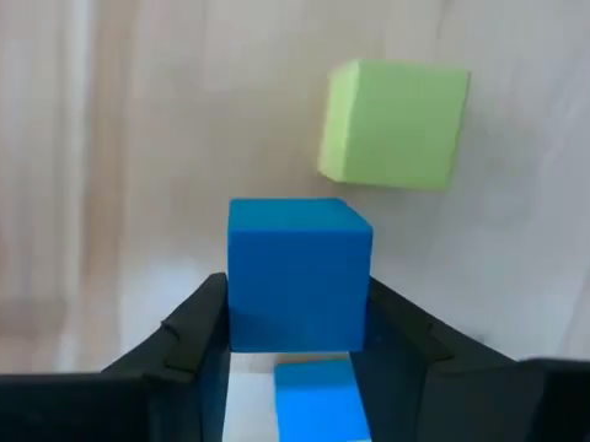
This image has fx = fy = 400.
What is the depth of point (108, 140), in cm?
12.8
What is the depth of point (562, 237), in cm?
14.0
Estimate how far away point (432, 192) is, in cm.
13.5
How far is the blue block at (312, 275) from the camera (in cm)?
8.3
